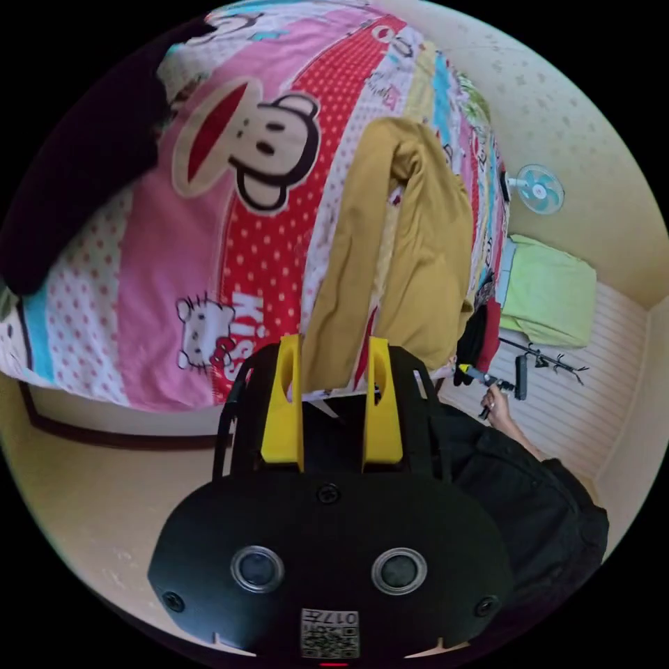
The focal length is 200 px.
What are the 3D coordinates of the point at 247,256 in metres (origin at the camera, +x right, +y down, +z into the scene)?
(-0.089, -0.082, 0.170)

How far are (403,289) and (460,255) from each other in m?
0.273

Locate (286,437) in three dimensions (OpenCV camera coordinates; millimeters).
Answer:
(-19, 36, 67)

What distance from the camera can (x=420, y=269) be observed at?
359 millimetres

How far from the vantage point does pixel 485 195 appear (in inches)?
21.38

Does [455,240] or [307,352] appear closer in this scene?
[307,352]

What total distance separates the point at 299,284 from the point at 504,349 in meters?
2.398

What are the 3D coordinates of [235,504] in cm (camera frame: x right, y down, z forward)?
(-3.0, 4.7, 4.0)

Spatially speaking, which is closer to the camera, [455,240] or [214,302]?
[214,302]

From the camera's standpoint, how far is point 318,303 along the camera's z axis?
23.5cm

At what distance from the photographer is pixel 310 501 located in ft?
0.144

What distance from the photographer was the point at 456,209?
0.386 meters

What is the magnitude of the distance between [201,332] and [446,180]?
55.6 centimetres

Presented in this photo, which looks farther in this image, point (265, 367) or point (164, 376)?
point (164, 376)

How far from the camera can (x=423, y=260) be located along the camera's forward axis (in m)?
0.355

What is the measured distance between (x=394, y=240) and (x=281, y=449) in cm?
32.9

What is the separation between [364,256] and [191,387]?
27.1cm

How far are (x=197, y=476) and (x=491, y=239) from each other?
1.655 metres

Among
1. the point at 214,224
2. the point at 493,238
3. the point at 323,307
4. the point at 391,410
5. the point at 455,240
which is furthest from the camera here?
the point at 493,238

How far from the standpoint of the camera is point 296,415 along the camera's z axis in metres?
0.075

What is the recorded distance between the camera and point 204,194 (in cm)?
12.6

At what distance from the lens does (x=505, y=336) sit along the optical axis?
164.5 centimetres

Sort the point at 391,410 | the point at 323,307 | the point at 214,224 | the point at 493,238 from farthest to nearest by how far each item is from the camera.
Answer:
1. the point at 493,238
2. the point at 323,307
3. the point at 214,224
4. the point at 391,410
